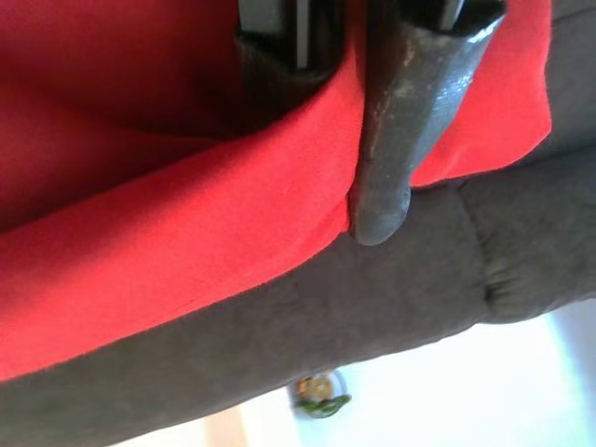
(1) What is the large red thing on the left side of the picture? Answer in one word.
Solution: Fabric
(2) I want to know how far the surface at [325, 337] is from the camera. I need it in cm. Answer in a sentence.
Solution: The distance between the lens and the surface at [325, 337] is 46.6 centimetres.
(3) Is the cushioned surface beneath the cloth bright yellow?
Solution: No, the cushioned surface is dark grey or brownish.
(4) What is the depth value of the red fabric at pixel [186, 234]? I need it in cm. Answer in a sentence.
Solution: The camera sees the red fabric at pixel [186, 234] at a depth of 5.6 centimetres.
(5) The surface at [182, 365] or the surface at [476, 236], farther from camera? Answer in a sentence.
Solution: Of the surface at [182, 365] and the surface at [476, 236], the more remote from the camera is the surface at [476, 236].
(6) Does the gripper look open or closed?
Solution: Partly open, with fabric between the fingers.
